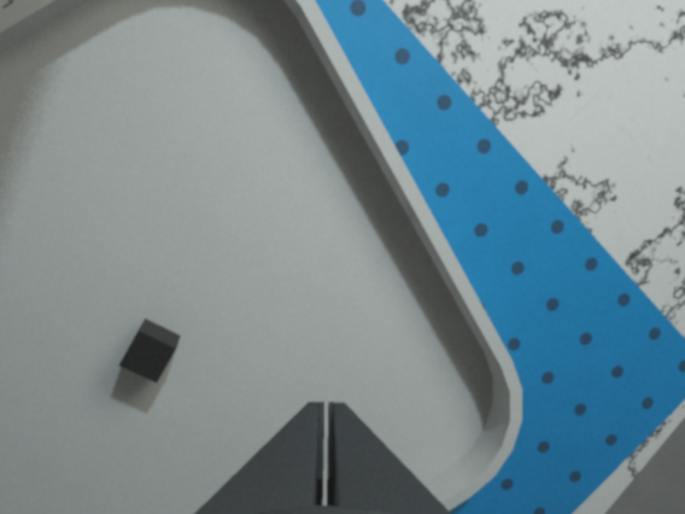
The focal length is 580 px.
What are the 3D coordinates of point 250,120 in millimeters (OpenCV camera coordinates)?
(-42, -62, 264)

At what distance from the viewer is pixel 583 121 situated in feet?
0.96

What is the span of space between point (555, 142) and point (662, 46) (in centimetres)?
7.2

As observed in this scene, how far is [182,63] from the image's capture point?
0.26 m

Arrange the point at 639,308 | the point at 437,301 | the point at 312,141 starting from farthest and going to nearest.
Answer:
the point at 639,308
the point at 437,301
the point at 312,141

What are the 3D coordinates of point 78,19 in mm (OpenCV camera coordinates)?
(-111, -100, 245)

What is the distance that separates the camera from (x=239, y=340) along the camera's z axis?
28.3 cm

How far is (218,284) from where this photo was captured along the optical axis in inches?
10.87

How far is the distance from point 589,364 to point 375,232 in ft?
0.48

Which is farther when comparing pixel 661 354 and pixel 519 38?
pixel 661 354

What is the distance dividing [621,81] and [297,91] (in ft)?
0.54

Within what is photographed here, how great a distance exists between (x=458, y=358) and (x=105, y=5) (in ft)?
0.77

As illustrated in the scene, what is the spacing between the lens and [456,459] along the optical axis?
316 mm

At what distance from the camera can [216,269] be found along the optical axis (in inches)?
10.81

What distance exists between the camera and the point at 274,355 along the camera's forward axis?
28.8 centimetres

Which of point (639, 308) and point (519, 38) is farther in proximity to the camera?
point (639, 308)

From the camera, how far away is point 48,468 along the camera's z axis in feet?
0.92
